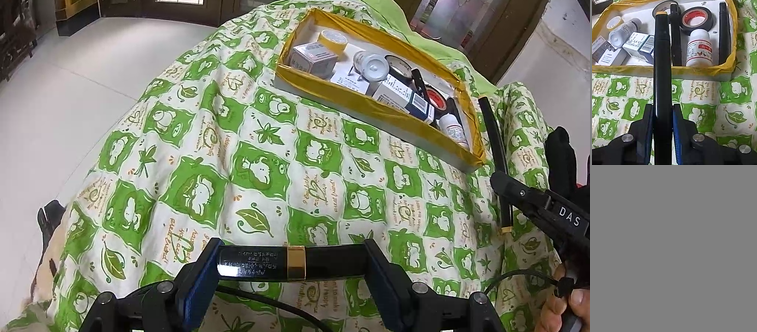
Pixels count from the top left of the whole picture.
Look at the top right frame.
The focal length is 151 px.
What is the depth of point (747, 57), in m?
0.19
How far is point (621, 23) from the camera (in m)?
0.32
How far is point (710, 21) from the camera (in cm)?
23.4
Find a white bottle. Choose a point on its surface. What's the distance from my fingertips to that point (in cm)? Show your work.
Where the fingertips would meet: at (664, 110), depth ≈ 12.9 cm
White bottle: at (699, 51), depth ≈ 18.6 cm
Ahead = object depth - fingertip depth = 18.6 - 12.9 = 5.7 cm
Right of the fingertips ≈ 4.5 cm
Down from the fingertips ≈ -5.9 cm
Distance = √(ahead² + right² + down²) = √(5.7² + 4.5² + (-5.9)²) = 9.4 cm
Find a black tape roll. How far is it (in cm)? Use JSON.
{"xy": [697, 19], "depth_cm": 26.7}
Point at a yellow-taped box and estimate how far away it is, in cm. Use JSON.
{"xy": [639, 70], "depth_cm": 21.5}
